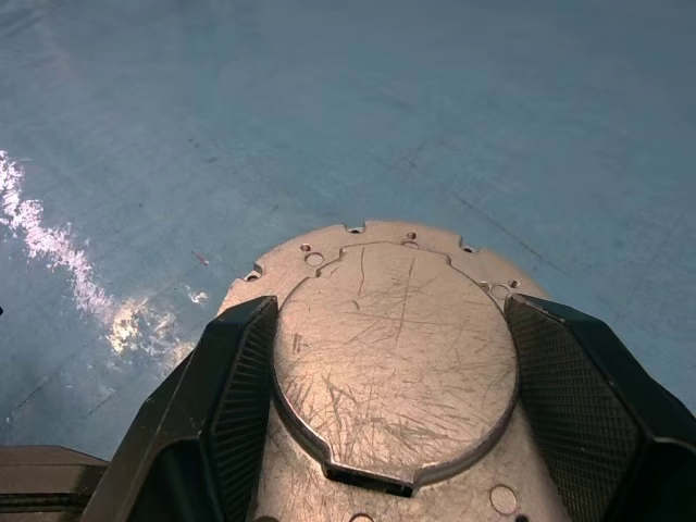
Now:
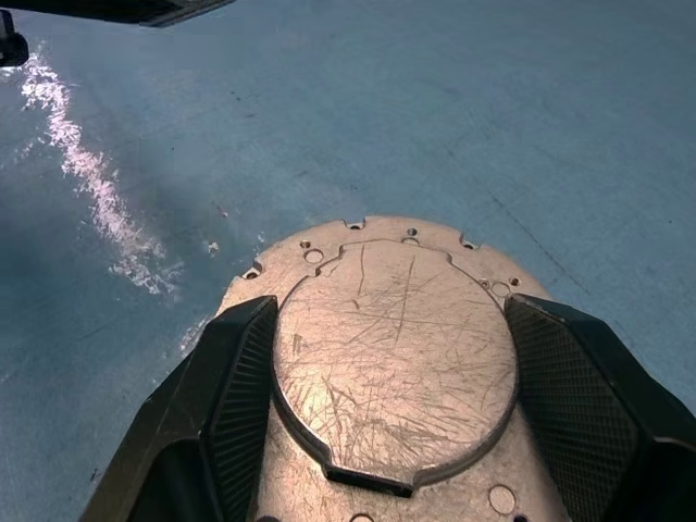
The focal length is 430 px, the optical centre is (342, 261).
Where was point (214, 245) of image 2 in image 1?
[202, 294]
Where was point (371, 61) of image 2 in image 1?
[318, 88]
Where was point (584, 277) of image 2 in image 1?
[560, 260]
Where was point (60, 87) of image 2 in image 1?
[12, 164]
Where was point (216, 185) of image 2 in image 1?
[192, 235]
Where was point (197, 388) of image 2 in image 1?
on the gripper
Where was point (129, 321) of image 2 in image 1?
[132, 387]
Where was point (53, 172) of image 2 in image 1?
[22, 251]
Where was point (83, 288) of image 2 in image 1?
[77, 363]
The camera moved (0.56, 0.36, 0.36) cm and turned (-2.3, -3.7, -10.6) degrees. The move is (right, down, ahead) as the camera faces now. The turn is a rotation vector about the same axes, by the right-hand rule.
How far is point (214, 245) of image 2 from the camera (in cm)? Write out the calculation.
Same point in image 1: (202, 294)
Lens distortion: small
With the camera's turn undone = (202, 294) rotated by (2.3, 3.7, 10.6) degrees = (230, 253)
Disparity in x = 230 - 214 = 16 px
Pixels from centre = 230 - 342 = -112 px
Depth = (focal length × move right - pixels from centre × move ahead) / disparity = (430 × 0.56 - (-112) × 0.36) / 16 = (240.8 - (-40.32)) / 16 = 281.12 / 16 = 17.6 cm
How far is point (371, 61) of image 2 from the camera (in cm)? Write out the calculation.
Same point in image 1: (318, 88)
Lens distortion: small
With the camera's turn undone = (318, 88) rotated by (2.3, 3.7, 10.6) degrees = (380, 69)
Disparity in x = 380 - 371 = 9 px, too small to triangulate
Depth ≈ 26.0 cm
